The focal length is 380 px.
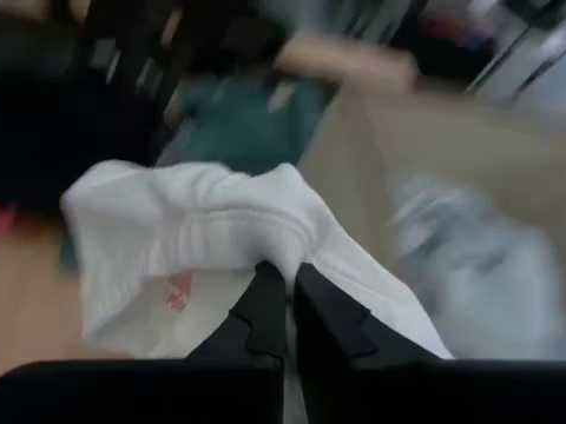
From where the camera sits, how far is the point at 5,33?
1.608 feet

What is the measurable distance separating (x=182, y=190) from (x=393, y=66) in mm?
725

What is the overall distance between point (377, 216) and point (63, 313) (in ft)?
0.95

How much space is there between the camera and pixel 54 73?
1.358 feet

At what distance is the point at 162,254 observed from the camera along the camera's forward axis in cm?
12.5

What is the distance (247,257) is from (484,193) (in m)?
0.37

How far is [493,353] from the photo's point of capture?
30.5 cm

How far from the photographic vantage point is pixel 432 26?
184.0cm

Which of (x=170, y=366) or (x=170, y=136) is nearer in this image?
(x=170, y=366)

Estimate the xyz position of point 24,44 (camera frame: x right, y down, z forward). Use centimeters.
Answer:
(-35.4, -23.0, 48.8)

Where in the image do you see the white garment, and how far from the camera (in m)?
(265, 240), 0.110 m

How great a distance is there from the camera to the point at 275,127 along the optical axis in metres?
0.45

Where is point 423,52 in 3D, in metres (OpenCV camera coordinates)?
(0.680, -0.781, 1.926)

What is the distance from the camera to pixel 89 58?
478 millimetres

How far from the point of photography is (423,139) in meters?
0.35

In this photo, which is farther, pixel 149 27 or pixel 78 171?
pixel 78 171

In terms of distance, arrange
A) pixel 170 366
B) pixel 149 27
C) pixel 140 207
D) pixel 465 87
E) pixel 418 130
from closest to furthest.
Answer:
pixel 170 366 < pixel 140 207 < pixel 149 27 < pixel 418 130 < pixel 465 87

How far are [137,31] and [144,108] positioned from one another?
0.19m
